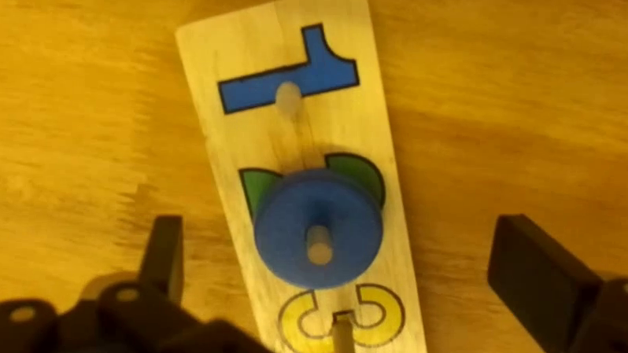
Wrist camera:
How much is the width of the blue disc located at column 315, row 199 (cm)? 3.9 cm wide.
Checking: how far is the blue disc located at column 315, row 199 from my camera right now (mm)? 171 mm from the camera.
